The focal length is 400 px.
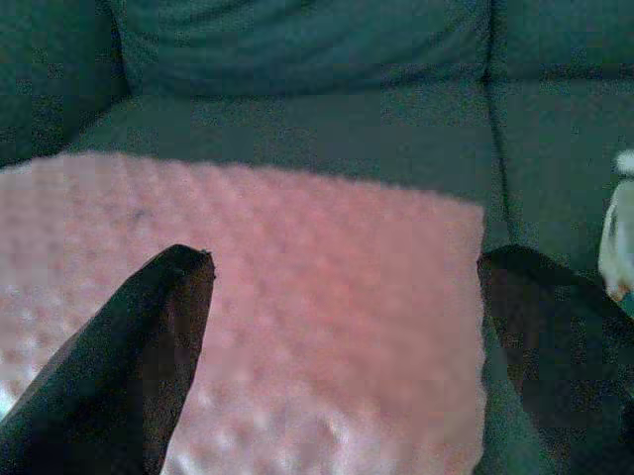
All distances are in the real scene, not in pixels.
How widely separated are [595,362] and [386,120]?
381 mm

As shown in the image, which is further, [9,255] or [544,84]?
[544,84]

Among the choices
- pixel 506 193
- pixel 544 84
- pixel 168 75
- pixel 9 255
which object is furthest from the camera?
pixel 168 75

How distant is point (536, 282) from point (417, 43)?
429 mm

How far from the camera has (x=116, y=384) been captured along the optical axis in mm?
57

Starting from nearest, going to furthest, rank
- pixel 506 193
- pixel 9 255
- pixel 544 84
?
pixel 9 255 → pixel 506 193 → pixel 544 84

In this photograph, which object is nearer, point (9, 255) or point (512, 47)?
point (9, 255)

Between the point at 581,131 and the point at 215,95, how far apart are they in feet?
1.344

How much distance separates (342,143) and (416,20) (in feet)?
0.534

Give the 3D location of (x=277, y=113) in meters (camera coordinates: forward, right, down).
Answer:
(0.463, -0.045, -0.139)

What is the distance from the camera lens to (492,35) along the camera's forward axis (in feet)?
1.442

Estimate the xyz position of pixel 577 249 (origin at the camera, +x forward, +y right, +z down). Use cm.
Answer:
(28.5, 18.6, 1.2)

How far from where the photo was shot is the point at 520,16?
42.2 cm

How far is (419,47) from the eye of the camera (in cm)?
44.1

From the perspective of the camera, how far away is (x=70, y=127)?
1.631 feet

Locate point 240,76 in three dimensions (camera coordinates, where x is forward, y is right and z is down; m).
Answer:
(0.488, -0.094, -0.192)

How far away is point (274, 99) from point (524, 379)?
0.457 metres

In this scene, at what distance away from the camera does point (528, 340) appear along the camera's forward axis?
0.265 feet

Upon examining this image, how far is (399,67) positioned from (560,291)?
1.419 ft

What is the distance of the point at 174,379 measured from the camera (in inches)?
3.00

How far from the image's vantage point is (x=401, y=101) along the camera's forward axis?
437 millimetres

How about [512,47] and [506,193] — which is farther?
[512,47]

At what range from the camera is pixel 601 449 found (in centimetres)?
6.2
